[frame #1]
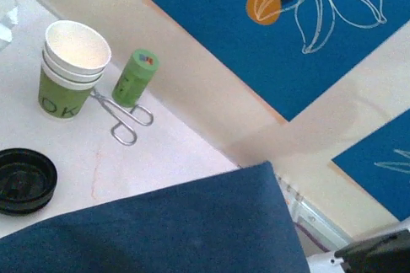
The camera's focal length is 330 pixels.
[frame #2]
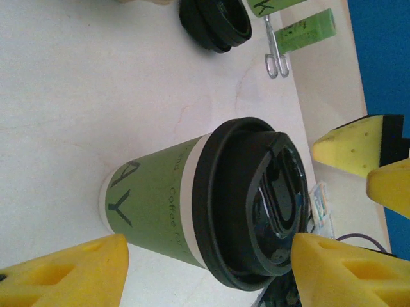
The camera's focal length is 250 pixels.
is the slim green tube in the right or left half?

Right.

